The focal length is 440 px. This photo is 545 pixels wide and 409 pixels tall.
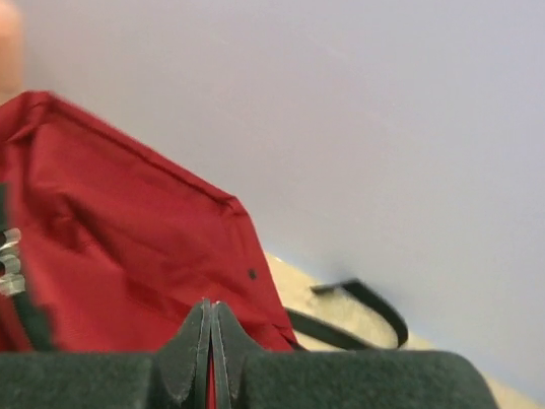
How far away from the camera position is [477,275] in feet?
1.953

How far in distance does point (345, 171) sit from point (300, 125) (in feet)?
0.270

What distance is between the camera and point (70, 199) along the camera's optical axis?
0.955ft

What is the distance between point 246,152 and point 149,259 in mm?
310

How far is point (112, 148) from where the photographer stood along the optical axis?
1.448ft

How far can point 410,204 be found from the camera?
1.897ft

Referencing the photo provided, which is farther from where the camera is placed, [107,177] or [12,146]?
[107,177]

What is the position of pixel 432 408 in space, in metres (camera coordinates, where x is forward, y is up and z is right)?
(0.033, -0.014, 0.011)

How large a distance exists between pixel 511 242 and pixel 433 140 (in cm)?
15.7

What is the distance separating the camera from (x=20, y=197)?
307mm

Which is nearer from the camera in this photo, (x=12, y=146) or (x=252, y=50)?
(x=12, y=146)

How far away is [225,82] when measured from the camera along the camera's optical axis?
572 millimetres

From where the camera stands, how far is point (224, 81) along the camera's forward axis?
0.572m

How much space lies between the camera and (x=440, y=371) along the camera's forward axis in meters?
0.035

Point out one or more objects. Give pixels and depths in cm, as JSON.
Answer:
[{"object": "bag", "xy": [116, 234], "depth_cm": 30.3}]

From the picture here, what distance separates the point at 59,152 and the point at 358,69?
0.346 meters

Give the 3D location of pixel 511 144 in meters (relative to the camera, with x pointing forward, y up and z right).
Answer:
(0.520, 0.067, 0.262)

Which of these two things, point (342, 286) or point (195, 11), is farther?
point (342, 286)
